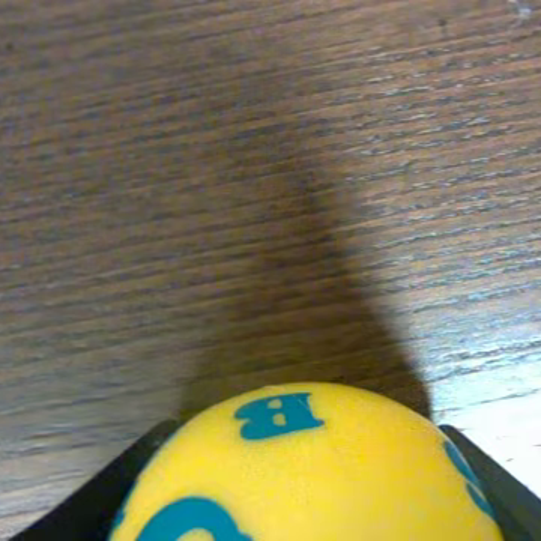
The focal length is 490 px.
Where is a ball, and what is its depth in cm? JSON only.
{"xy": [307, 463], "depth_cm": 6.6}
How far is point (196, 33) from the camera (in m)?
0.088
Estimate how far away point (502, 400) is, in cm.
10.1
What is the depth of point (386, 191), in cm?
9.4
